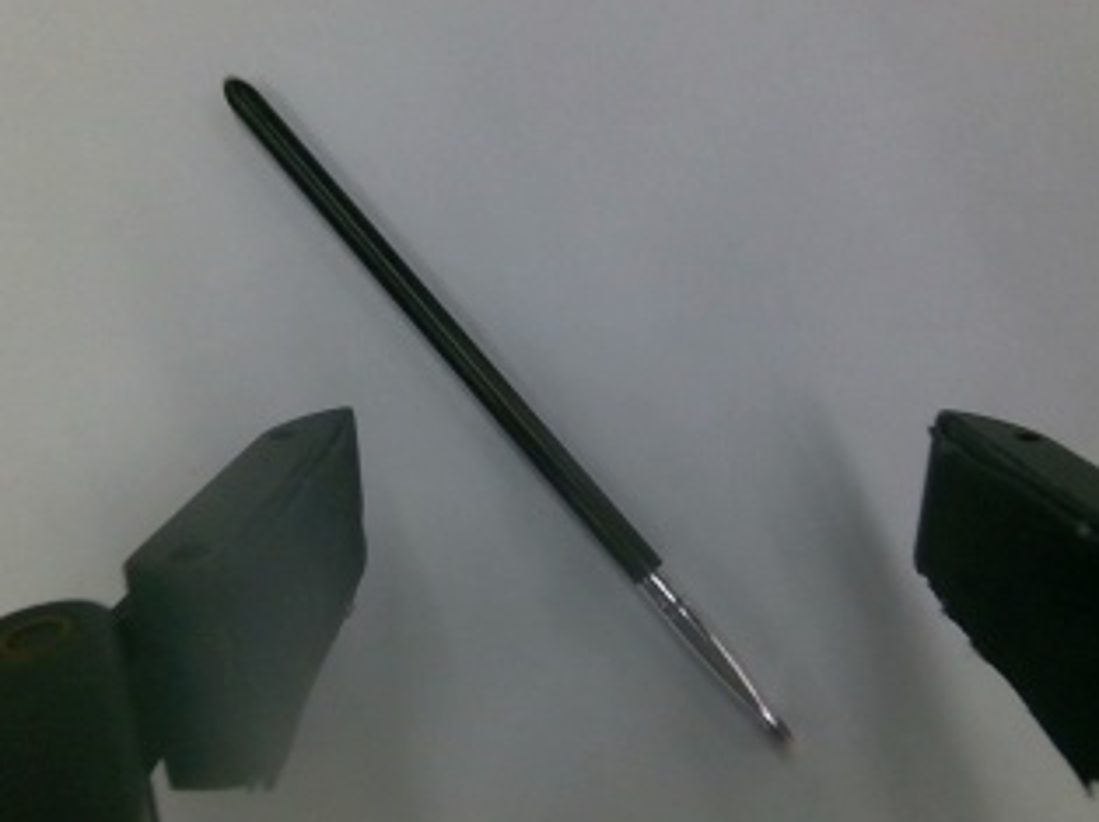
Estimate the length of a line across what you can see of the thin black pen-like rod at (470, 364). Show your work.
Physical size ≈ 11.5 cm
Edges: (227, 80), (648, 572)
Size in pixels = √((648 − 227)² + (572 − 80)²) = 648 px
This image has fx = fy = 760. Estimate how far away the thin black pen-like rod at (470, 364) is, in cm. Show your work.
Depth = focal length × physical size / size in pixels = 760 × 11.5 / 648 = 13.5 cm
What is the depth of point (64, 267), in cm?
13.8
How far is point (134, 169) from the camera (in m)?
0.139
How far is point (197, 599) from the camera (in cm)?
6.3
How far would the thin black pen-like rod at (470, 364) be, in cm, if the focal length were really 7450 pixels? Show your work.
Depth = focal length × physical size / size in pixels = 7450 × 11.5 / 648 = 132.2 cm
